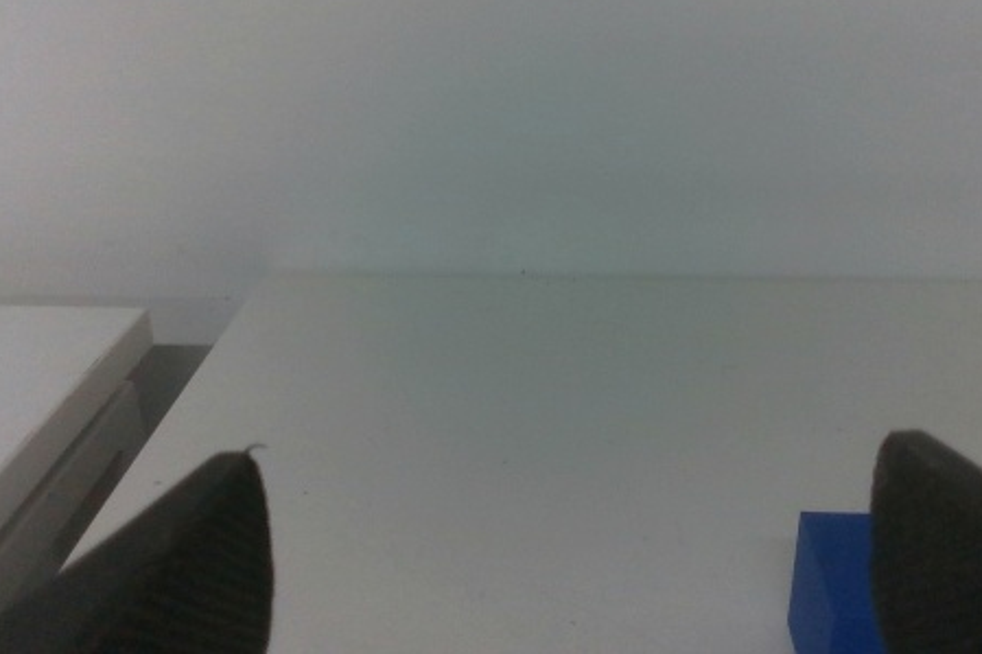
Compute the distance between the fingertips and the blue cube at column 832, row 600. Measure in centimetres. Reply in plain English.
Around 23.1 centimetres to the blue cube at column 832, row 600.

